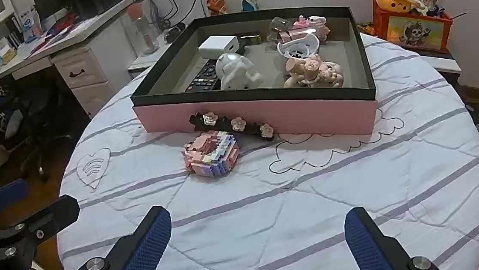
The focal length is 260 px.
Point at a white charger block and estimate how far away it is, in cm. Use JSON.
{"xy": [214, 46], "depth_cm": 37.3}
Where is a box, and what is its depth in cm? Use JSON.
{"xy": [162, 106], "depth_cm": 29.3}
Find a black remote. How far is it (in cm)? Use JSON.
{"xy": [205, 80], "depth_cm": 36.0}
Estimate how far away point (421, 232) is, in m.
0.182
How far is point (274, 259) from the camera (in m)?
0.196
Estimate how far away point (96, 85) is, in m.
1.029
